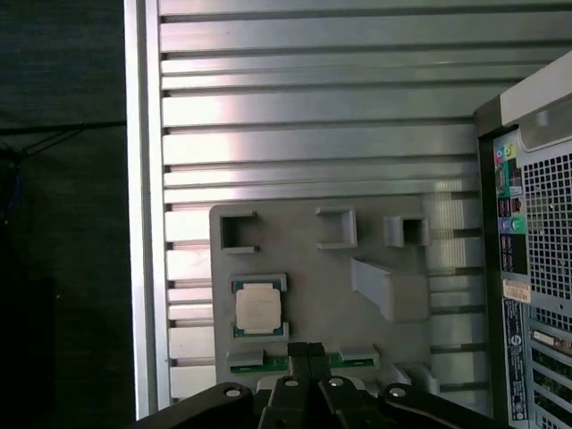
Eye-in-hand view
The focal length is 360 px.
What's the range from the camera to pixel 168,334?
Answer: 14.3 inches
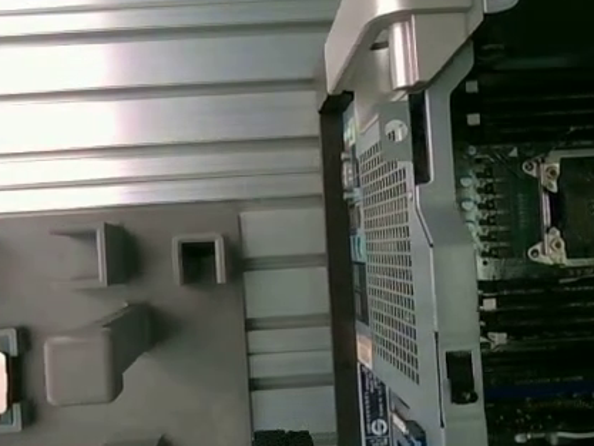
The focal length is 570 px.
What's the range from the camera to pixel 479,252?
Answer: 14.6 inches
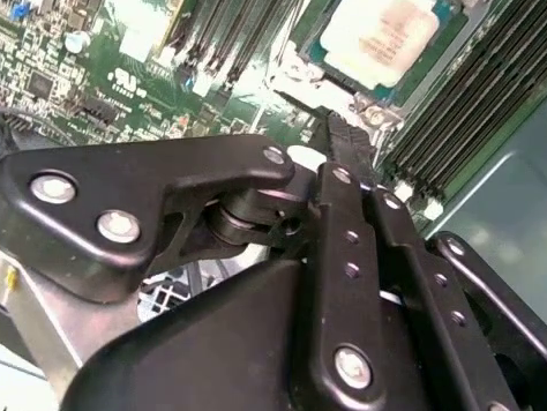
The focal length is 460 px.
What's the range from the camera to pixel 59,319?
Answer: 2.6 inches
